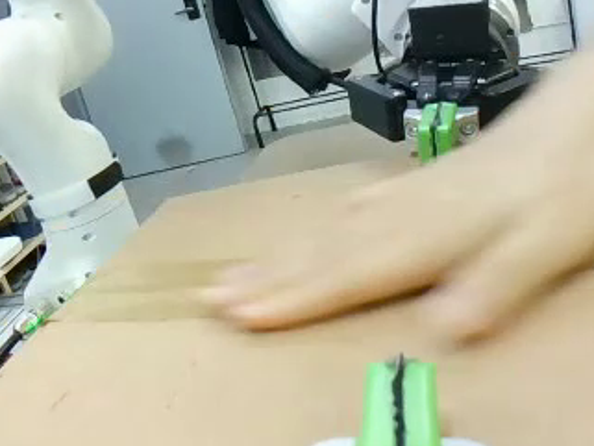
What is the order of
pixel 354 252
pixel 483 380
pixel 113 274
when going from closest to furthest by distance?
pixel 483 380, pixel 354 252, pixel 113 274

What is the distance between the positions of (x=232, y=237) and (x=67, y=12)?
0.498 meters

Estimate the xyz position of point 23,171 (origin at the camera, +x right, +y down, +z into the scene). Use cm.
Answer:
(-30.1, -5.6, 68.2)

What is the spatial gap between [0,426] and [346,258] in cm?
13.4

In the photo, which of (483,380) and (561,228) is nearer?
(483,380)

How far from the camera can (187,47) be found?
12.435 ft

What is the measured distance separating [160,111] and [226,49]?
565 mm

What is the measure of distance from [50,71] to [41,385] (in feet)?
1.659

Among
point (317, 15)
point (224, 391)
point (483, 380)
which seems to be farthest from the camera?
point (317, 15)

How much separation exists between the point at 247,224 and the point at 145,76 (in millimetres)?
3808

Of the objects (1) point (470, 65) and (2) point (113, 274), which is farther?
(1) point (470, 65)

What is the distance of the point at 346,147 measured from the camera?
0.750 metres

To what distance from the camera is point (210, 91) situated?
153.52 inches

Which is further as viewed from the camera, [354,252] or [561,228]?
[354,252]

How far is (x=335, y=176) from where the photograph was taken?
1.209 feet

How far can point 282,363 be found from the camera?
0.193 metres

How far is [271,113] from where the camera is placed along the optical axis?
4.206m

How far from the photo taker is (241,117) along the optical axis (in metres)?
4.093

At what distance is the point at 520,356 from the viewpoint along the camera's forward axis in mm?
170

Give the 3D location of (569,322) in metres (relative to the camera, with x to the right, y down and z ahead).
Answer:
(0.079, 0.030, 0.181)

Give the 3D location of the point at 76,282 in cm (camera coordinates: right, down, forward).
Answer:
(-25.7, 6.9, 74.1)

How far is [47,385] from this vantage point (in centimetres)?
22.0
